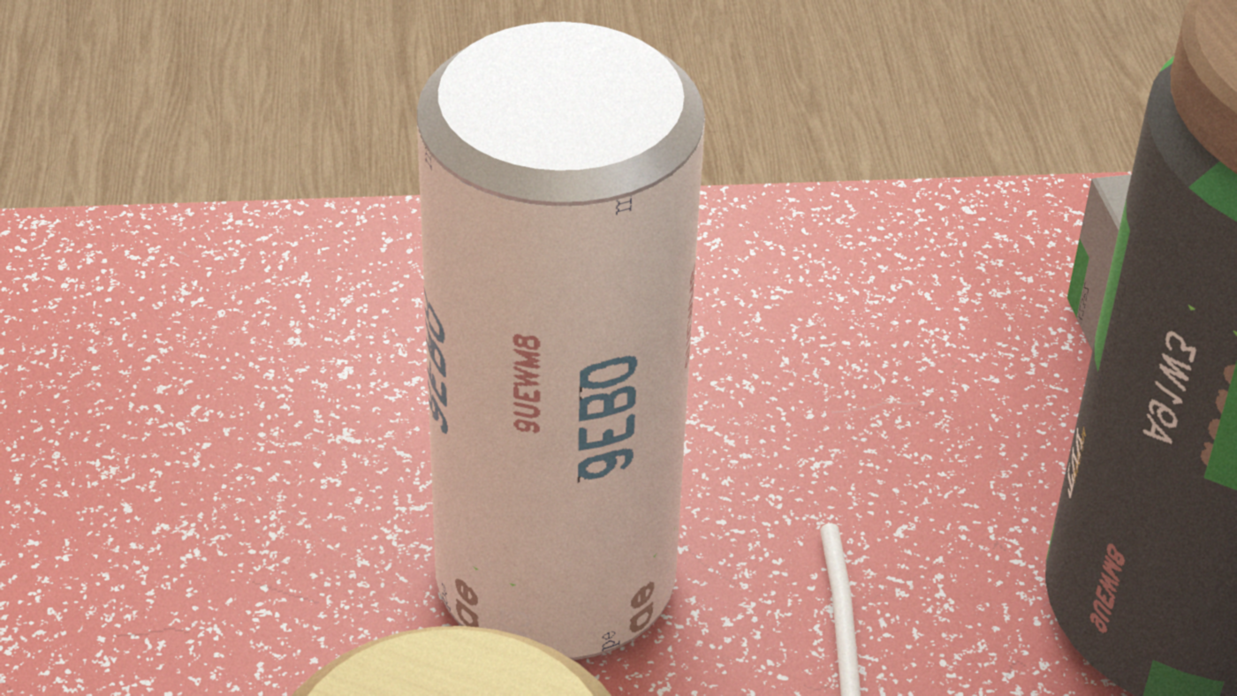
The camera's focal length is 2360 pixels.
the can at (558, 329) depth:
436 millimeters
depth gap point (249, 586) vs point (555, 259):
95 millimeters
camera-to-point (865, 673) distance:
506 millimeters
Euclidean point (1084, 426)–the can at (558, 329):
117 millimeters
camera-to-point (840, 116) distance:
2203 millimeters
